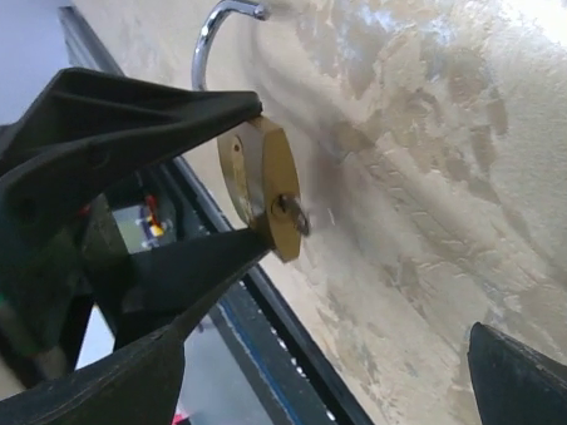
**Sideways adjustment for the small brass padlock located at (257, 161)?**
left 2.9 cm

